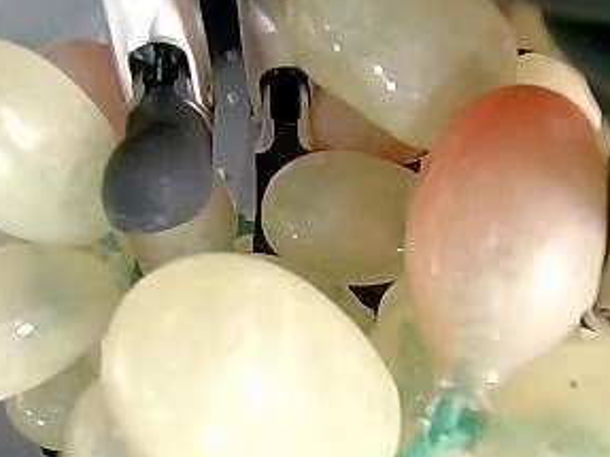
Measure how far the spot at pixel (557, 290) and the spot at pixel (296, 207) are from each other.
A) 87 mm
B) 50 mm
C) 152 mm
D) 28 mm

B)

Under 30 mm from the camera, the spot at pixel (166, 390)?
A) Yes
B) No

B)

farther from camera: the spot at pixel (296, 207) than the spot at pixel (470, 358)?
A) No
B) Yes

B)

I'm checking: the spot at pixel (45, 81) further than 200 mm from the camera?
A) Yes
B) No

B)

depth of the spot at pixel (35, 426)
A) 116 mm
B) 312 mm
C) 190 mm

A)

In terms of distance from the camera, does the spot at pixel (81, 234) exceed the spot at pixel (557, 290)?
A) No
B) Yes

B)

